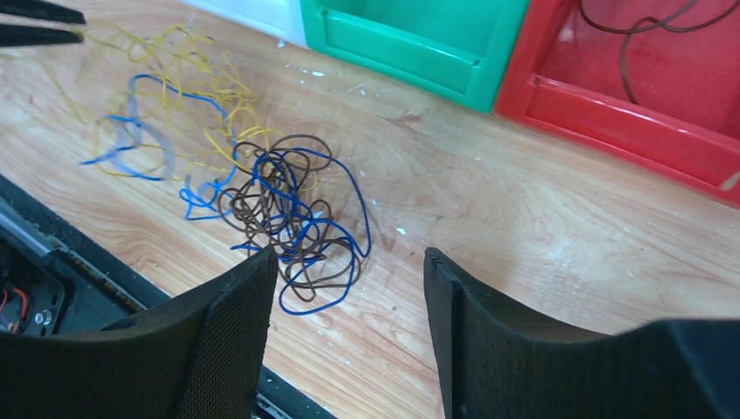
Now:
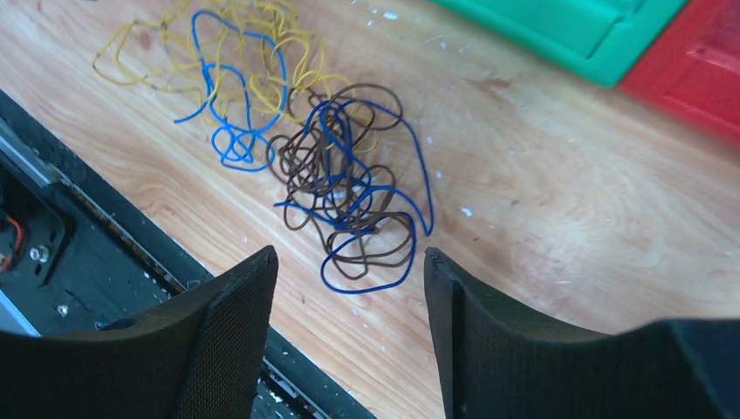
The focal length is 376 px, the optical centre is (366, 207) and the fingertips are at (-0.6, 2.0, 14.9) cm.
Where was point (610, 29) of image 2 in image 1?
[472, 70]
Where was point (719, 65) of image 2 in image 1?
[554, 90]
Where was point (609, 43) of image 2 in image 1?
[474, 81]
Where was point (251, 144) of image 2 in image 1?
[215, 194]
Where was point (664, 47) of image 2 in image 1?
[511, 80]
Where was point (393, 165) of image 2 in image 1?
[335, 198]
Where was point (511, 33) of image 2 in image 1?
[406, 80]
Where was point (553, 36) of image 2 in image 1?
[436, 79]
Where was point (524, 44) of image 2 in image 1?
[417, 87]
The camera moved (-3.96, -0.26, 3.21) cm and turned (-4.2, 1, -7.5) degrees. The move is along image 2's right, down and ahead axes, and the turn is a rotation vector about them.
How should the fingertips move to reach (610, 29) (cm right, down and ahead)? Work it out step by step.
Same point in image 1: (472, 70)
Lens distortion: small
With the camera's turn undone = (472, 70) rotated by (4.2, -1, 7.5) degrees = (487, 54)
Parallax in x = 487 − 610 = -123 px
Pixels from centre = 487 − 366 = 121 px
Depth = (focal length × move right − pixels from centre × move ahead) / parallax = (376 × (-3.96) − 121 × 3.21) / (-123) = (-1488.96 − 388.41) / (-123) = -1877.37 / (-123) = 15.3 cm
Right of the camera ≈ 10.1 cm
Down from the camera ≈ -7.3 cm
From the fingertips = (right, down, depth) − fingertips = (10.1, -7.3, 15.3) − (-0.6, 2.0, 14.9) = (10.7, -9.3, 0.4) cm
Would closing now pinch that exact spot? no
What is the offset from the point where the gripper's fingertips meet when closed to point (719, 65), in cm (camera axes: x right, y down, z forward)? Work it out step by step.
Same point in image 1: (554, 90)
Lens distortion: small
With the camera's turn undone = (554, 90) rotated by (4.2, -1, 7.5) degrees = (566, 86)
Parallax in x = 566 − 719 = -153 px
Pixels from centre = 566 − 366 = 200 px
Depth = (focal length × move right − pixels from centre × move ahead) / parallax = (376 × (-3.96) − 200 × 3.21) / (-153) = (-1488.96 − 642) / (-153) = -2130.96 / (-153) = 13.9 cm
Right of the camera ≈ 13.2 cm
Down from the camera ≈ -5.3 cm
From the fingertips = (right, down, depth) − fingertips = (13.2, -5.3, 13.9) − (-0.6, 2.0, 14.9) = (13.8, -7.3, -1.0) cm
Would closing now pinch that exact spot? no
